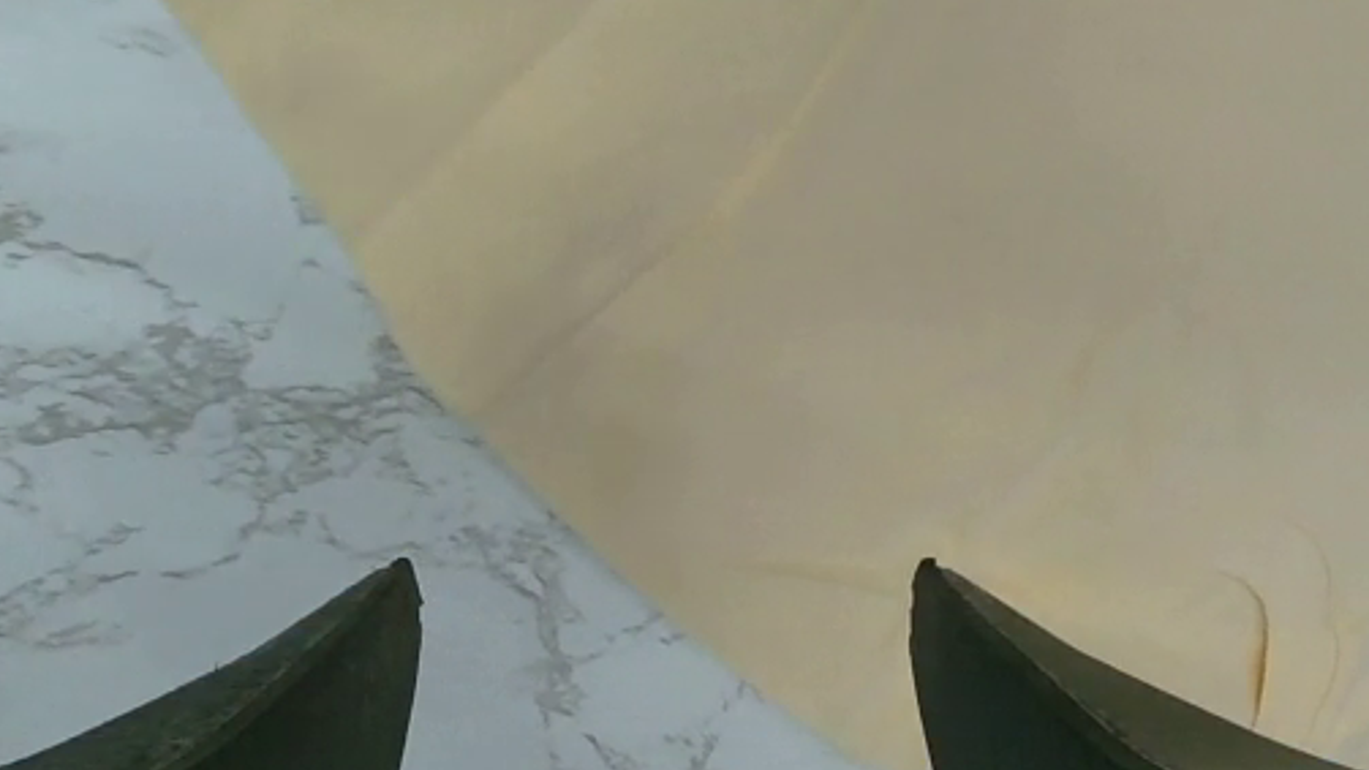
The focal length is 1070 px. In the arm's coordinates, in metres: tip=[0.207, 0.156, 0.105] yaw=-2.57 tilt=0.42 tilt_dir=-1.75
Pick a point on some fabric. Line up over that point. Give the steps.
Fabric: pixel (1021, 194)
Where the gripper would land: (533, 326)
Gap right in the picture ≈ 0.113 m
Gap up in the picture ≈ 0.019 m
Picture right, in the arm's axes = (cos(yaw), sin(yaw)) = (cos(-2.57), sin(-2.57)) = (-0.841, -0.541)
Picture up, in the arm's axes = (-sin(yaw), cos(yaw)) = (0.541, -0.841)
Move = gap right × picture right + gap up × picture up = 0.113 × (-0.841, -0.541) + 0.019 × (0.541, -0.841) = (-0.085, -0.077) m
Target = tip + move = (0.207, 0.156) + (-0.085, -0.077) = (0.122, 0.079) m
Distance to move = √((-0.085)² + (-0.077)²) = 0.115 m
Already lined up (within 0.02 m)? 0.115 ≥ 0.02, so no
